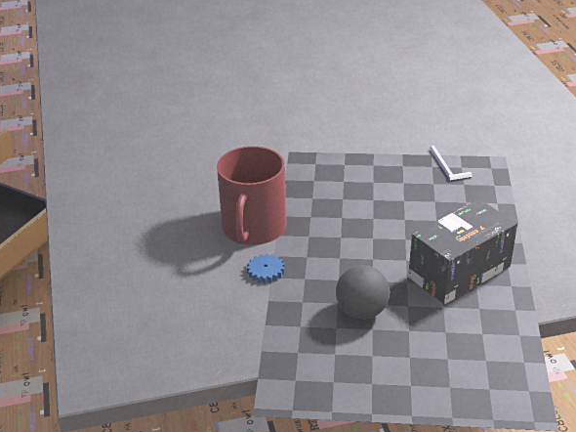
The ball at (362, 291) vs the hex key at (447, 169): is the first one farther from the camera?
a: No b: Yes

a

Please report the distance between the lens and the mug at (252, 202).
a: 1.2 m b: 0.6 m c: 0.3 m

a

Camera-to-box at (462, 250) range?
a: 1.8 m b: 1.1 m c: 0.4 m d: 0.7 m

b

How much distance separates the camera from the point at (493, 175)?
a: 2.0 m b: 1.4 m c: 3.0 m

b

